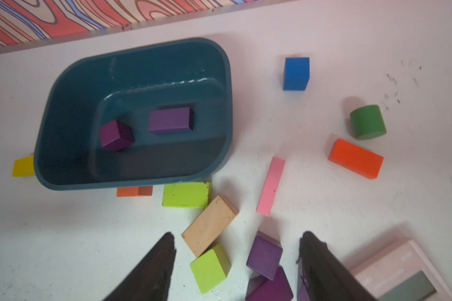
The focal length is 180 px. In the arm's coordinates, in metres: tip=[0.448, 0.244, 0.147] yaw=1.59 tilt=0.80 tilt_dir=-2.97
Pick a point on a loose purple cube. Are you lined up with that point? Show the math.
Loose purple cube: pixel (264, 257)
Where the gripper would land if lowered straight down: (255, 221)
Gap right in the picture: about 0.010 m
Gap up in the picture: about -0.030 m
Picture right, in the arm's axes = (cos(yaw), sin(yaw)) = (cos(1.59), sin(1.59)) = (-0.019, 1.000)
Picture up, in the arm's axes = (-sin(yaw), cos(yaw)) = (-1.000, -0.019)
Move = gap right * picture right + gap up * picture up = 0.010 * (-0.019, 1.000) + (-0.030) * (-1.000, -0.019) = (0.030, 0.011) m
New position = tip + move = (0.448, 0.244) + (0.030, 0.011) = (0.478, 0.255) m
Distance to move = sqrt(0.030^2 + 0.011^2) = 0.032 m
Lined up (within 0.02 m)? 0.032 >= 0.02, so no
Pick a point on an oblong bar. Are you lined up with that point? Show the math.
Oblong bar: pixel (171, 120)
Where the gripper would land if lowered straight down: (255, 221)
Gap right in the picture: about -0.114 m
Gap up in the picture: about 0.123 m
Picture right, in the arm's axes = (cos(yaw), sin(yaw)) = (cos(1.59), sin(1.59)) = (-0.019, 1.000)
Picture up, in the arm's axes = (-sin(yaw), cos(yaw)) = (-1.000, -0.019)
Move = gap right * picture right + gap up * picture up = -0.114 * (-0.019, 1.000) + 0.123 * (-1.000, -0.019) = (-0.121, -0.116) m
New position = tip + move = (0.448, 0.244) + (-0.121, -0.116) = (0.327, 0.128) m
Distance to move = sqrt((-0.121)^2 + (-0.116)^2) = 0.168 m
Lined up (within 0.02 m)? 0.168 >= 0.02, so no
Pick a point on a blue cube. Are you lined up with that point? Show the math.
Blue cube: pixel (296, 73)
Where the gripper would land if lowered straight down: (255, 221)
Gap right in the picture: about 0.059 m
Gap up in the picture: about 0.167 m
Picture right, in the arm's axes = (cos(yaw), sin(yaw)) = (cos(1.59), sin(1.59)) = (-0.019, 1.000)
Picture up, in the arm's axes = (-sin(yaw), cos(yaw)) = (-1.000, -0.019)
Move = gap right * picture right + gap up * picture up = 0.059 * (-0.019, 1.000) + 0.167 * (-1.000, -0.019) = (-0.168, 0.056) m
New position = tip + move = (0.448, 0.244) + (-0.168, 0.056) = (0.280, 0.300) m
Distance to move = sqrt((-0.168)^2 + 0.056^2) = 0.177 m
Lined up (within 0.02 m)? 0.177 >= 0.02, so no
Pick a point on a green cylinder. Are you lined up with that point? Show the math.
Green cylinder: pixel (367, 122)
Where the gripper would land if lowered straight down: (255, 221)
Gap right in the picture: about 0.132 m
Gap up in the picture: about 0.101 m
Picture right, in the arm's axes = (cos(yaw), sin(yaw)) = (cos(1.59), sin(1.59)) = (-0.019, 1.000)
Picture up, in the arm's axes = (-sin(yaw), cos(yaw)) = (-1.000, -0.019)
Move = gap right * picture right + gap up * picture up = 0.132 * (-0.019, 1.000) + 0.101 * (-1.000, -0.019) = (-0.104, 0.130) m
New position = tip + move = (0.448, 0.244) + (-0.104, 0.130) = (0.344, 0.374) m
Distance to move = sqrt((-0.104)^2 + 0.130^2) = 0.166 m
Lined up (within 0.02 m)? 0.166 >= 0.02, so no
